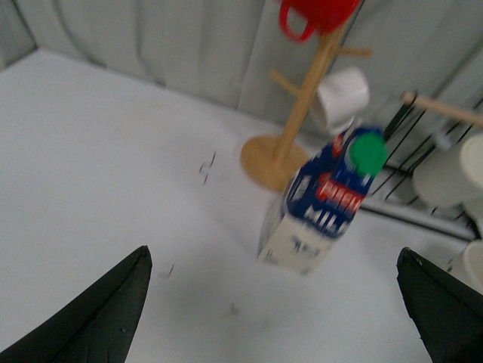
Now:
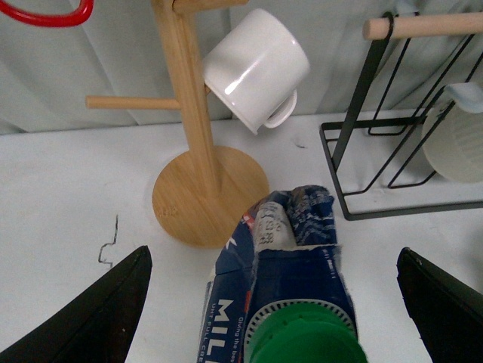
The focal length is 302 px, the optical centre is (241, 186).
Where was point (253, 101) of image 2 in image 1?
[337, 107]
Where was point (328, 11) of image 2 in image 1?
[384, 84]
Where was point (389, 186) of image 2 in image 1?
[385, 199]
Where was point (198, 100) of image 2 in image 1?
[311, 96]
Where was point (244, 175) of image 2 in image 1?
[300, 160]
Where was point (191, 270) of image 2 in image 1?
[255, 196]
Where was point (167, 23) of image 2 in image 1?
[322, 55]
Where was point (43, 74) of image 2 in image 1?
[213, 56]
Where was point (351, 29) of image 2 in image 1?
[392, 99]
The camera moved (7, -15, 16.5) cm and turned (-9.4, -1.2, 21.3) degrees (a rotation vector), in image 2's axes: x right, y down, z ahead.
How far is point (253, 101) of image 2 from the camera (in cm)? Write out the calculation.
In image 1: (337, 107)
Lens distortion: small
Without the rotation = (337, 107) rotated by (9.4, 1.2, -21.3) degrees = (303, 18)
Shift in y = 18 − 101 = -83 px
Pixels from centre = 18 − 186 = -168 px
Depth = (focal length × move down − pixels from centre × move ahead) ÷ shift = (302 × (-15) − (-168) × 16.5) ÷ (-83) = (-4530 − (-2772)) ÷ (-83) = -1758 ÷ (-83) = 21.2 cm
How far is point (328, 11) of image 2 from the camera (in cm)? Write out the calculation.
In image 1: (384, 84)
Lens distortion: small
Without the rotation = (384, 84) rotated by (9.4, 1.2, -21.3) degrees = (343, -28)
Shift in y = -28 − 11 = -39 px
Pixels from centre = -28 − 186 = -214 px
Depth = (focal length × move down − pixels from centre × move ahead) ÷ shift = (302 × (-15) − (-214) × 16.5) ÷ (-39) = (-4530 − (-3531)) ÷ (-39) = -999 ÷ (-39) = 25.6 cm
